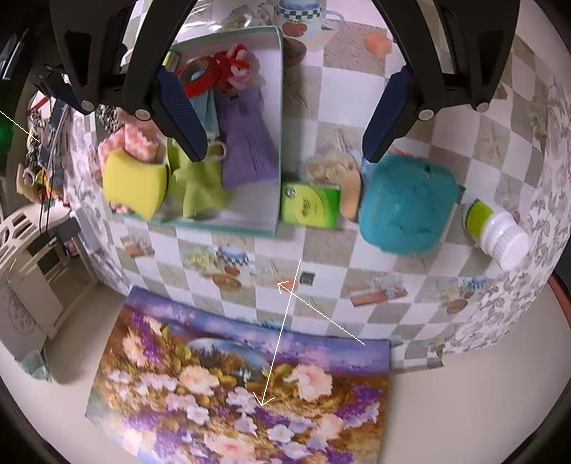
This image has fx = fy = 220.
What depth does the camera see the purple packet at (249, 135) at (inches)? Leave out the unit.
8.1
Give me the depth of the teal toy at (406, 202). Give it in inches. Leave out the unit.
6.0
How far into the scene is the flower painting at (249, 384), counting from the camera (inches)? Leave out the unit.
12.0
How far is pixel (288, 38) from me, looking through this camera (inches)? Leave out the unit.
6.9
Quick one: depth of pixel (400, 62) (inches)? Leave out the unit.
6.6
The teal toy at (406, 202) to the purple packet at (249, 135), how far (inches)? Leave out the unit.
6.2
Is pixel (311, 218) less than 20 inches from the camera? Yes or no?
yes
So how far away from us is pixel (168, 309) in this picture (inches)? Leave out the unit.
15.7
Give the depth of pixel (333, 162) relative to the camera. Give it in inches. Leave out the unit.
9.2
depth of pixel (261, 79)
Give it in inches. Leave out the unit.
7.9
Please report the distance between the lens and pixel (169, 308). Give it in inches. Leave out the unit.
15.7
